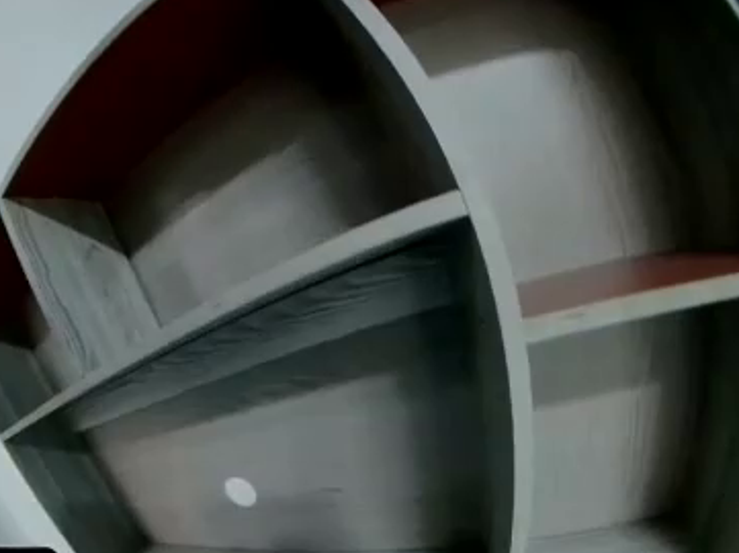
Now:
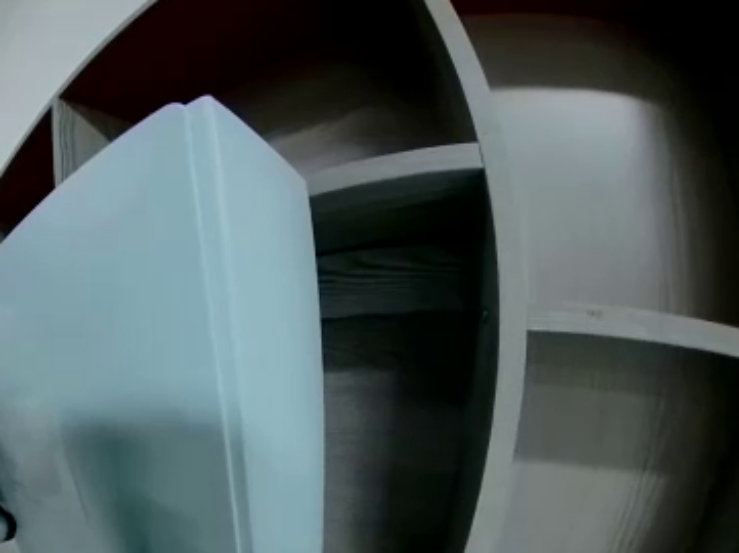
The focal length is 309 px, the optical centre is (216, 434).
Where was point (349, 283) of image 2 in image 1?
[341, 305]
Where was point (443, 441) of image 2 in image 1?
[461, 415]
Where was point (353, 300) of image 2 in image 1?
[348, 318]
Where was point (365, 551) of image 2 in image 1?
[420, 527]
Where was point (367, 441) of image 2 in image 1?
[395, 434]
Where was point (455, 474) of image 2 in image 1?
[479, 439]
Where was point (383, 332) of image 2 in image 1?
[384, 338]
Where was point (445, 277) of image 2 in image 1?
[428, 278]
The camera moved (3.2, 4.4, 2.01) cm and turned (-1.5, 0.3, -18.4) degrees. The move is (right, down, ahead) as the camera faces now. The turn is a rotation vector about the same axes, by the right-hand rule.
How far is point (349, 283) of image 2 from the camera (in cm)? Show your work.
Same point in image 1: (341, 305)
Lens distortion: too large to triangulate
Depth by eye: about 22.5 cm
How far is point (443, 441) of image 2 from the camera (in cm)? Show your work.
Same point in image 1: (461, 415)
Lens distortion: too large to triangulate
Depth by eye: about 23.0 cm
